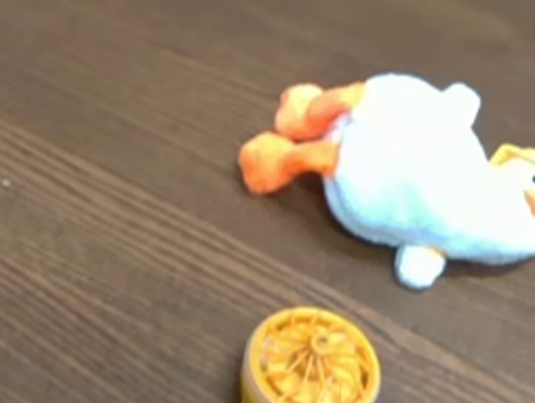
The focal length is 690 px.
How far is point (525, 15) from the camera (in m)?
0.58
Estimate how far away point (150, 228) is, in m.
0.32
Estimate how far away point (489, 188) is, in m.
0.32
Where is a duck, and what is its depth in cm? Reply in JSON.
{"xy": [437, 201], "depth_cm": 31.0}
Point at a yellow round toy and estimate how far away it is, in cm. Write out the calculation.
Location: (310, 361)
Edge pixels: (243, 380), (380, 380)
Apparent size = 380 - 243 = 137 px
Actual size ≈ 5.1 cm
Distance from the camera = focal length × actual size / apparent size = 690 × 5.1 / 137 = 25.7 cm
